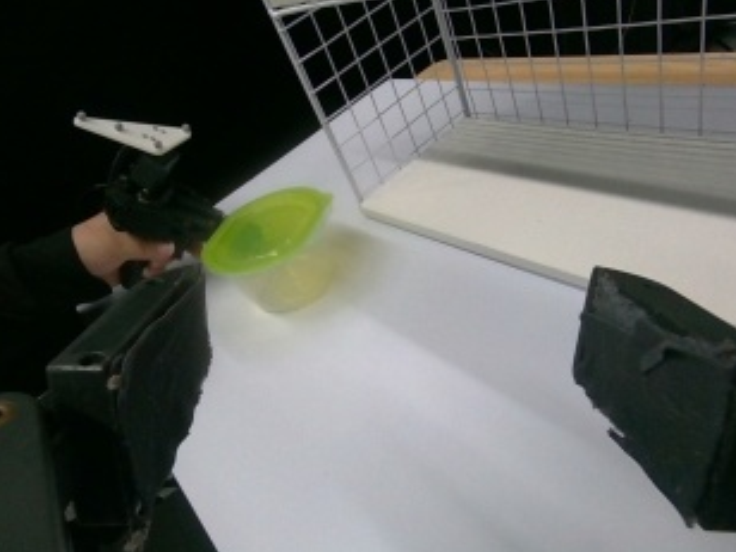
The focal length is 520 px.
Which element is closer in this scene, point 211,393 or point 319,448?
point 319,448

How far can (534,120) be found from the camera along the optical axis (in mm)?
467

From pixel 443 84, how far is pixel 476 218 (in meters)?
0.31

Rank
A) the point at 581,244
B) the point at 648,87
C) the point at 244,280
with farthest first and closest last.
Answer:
the point at 648,87, the point at 244,280, the point at 581,244

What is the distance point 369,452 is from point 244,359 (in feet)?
0.46

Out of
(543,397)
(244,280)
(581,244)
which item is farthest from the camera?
(244,280)

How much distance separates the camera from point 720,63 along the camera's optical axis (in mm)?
450

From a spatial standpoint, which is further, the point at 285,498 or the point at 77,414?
the point at 285,498

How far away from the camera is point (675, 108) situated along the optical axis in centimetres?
42.0

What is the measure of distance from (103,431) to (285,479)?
254 mm

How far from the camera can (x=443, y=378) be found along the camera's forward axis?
0.31 meters

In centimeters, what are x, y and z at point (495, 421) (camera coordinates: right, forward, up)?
(6.7, 27.8, -7.7)

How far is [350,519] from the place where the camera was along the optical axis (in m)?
0.27

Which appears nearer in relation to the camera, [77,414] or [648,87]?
[77,414]

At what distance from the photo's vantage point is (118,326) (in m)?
0.07

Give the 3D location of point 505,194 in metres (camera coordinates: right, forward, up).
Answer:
(0.104, 0.401, 0.062)

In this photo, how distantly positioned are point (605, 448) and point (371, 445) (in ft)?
0.39

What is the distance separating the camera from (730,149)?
348 mm

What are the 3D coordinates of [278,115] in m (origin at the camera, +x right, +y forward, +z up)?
(-0.218, 1.244, 0.387)

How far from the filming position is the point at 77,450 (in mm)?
64

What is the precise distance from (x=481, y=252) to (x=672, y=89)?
23.3cm

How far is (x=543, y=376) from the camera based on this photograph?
0.29 meters

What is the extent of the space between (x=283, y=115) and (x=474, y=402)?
1098 millimetres
